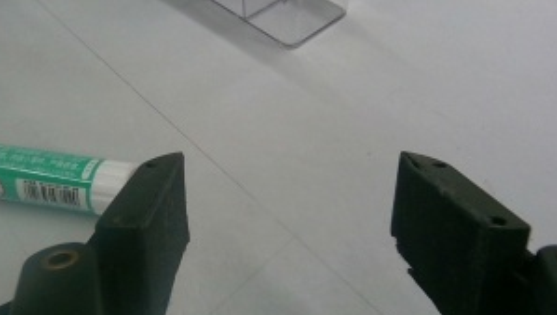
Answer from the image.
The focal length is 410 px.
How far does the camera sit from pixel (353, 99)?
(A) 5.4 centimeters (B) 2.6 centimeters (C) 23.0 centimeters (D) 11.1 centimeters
(C)
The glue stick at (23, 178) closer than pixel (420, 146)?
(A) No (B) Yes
(B)
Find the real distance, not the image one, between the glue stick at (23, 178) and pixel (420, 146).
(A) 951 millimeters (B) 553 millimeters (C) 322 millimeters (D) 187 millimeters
(D)
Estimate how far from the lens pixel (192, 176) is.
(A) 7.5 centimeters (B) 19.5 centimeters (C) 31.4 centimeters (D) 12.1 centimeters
(B)
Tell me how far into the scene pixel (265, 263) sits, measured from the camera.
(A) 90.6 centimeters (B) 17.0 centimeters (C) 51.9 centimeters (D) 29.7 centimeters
(B)
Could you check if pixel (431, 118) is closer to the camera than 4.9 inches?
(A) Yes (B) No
(B)
